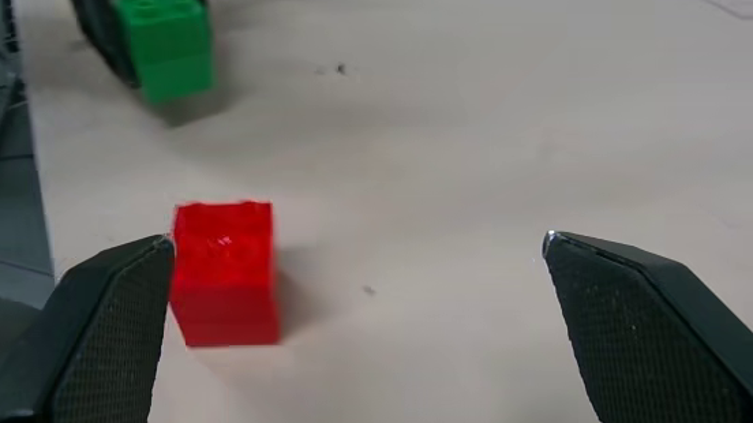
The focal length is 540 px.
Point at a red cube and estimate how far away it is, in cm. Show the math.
Pixel: (221, 302)
Endpoints: (221, 205), (225, 346)
Size in pixels = √((225 - 221)² + (346 - 205)²) = 141 px
Physical size ≈ 4.6 cm
Depth = focal length · physical size / size in pixels = 540 · 4.6 / 141 = 17.6 cm
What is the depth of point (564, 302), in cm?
9.4
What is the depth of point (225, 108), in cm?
26.1
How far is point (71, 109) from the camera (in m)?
0.26
